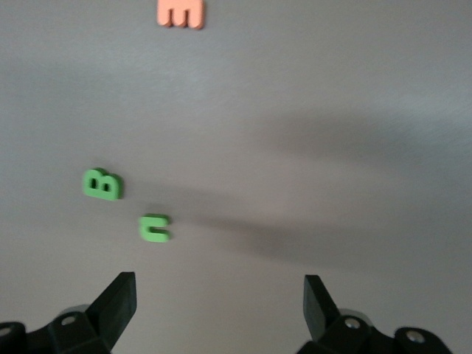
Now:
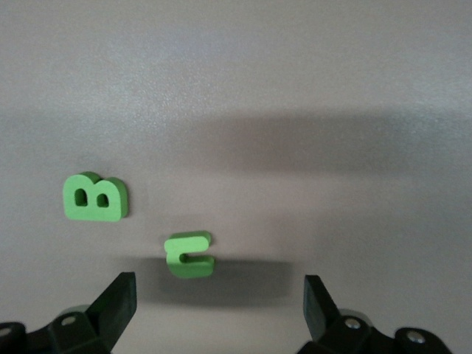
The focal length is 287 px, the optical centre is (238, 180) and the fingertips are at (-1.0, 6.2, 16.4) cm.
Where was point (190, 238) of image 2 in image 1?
[155, 218]
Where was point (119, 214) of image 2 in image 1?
[114, 196]
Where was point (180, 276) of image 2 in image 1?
[147, 239]
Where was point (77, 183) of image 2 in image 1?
[91, 174]
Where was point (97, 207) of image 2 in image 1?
[102, 190]
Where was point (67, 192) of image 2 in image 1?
[85, 179]
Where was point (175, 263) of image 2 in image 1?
[144, 231]
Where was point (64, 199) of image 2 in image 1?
[83, 182]
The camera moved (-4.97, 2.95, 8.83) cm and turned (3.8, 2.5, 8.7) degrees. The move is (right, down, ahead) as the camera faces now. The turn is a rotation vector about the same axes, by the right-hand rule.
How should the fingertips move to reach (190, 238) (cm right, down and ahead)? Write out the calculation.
Match in image 1: (155, 218)
Lens distortion: small
With the camera's turn undone = (155, 218) rotated by (-3.8, -2.5, -8.7) degrees = (149, 252)
Disparity in x = 149 − 190 = -41 px
Pixels from centre = 149 − 238 = -89 px
Depth = (focal length × move right − pixels from centre × move ahead) / disparity = (287 × (-4.97) − (-89) × 8.83) / (-41) = (-1426.39 − (-785.87)) / (-41) = -640.52 / (-41) = 15.6 cm
Right of the camera = (x − centre x) × depth / focal length = (190 − 238) × 15.6 / 287 = -2.6 cm
Down from the camera = (y − centre y) × depth / focal length = (238 − 180) × 15.6 / 287 = 3.2 cm
From the fingertips = (right, down, depth) − fingertips = (-2.6, 3.2, 15.6) − (-1.0, 6.2, 16.4) = (-1.6, -3.0, -0.8) cm
Between the fingers? no
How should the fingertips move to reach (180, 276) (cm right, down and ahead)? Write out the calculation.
Match in image 1: (147, 239)
Lens distortion: small
With the camera's turn undone = (147, 239) rotated by (-3.8, -2.5, -8.7) degrees = (143, 275)
Disparity in x = 143 − 180 = -37 px
Pixels from centre = 143 − 238 = -95 px
Depth = (focal length × move right − pixels from centre × move ahead) / disparity = (287 × (-4.97) − (-95) × 8.83) / (-37) = (-1426.39 − (-838.85)) / (-37) = -587.54 / (-37) = 15.9 cm
Right of the camera = (x − centre x) × depth / focal length = (180 − 238) × 15.9 / 287 = -3.2 cm
Down from the camera = (y − centre y) × depth / focal length = (276 − 180) × 15.9 / 287 = 5.3 cm
From the fingertips = (right, down, depth) − fingertips = (-3.2, 5.3, 15.9) − (-1.0, 6.2, 16.4) = (-2.2, -0.9, -0.5) cm
Between the fingers? maybe
